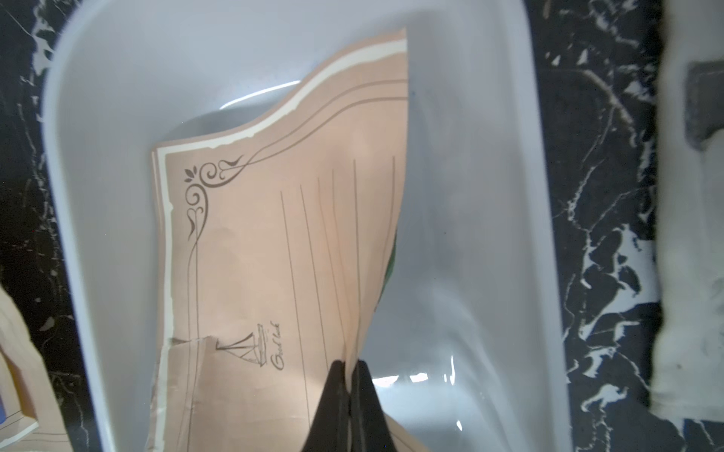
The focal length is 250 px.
end effector to the tan ruled sheet @ [280, 193] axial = 0.053m
the tan ruled sheet @ [280, 193] left-right relation to gripper = left
Image up/down needed from the gripper axis for the tan ruled sheet @ [280, 193] = up
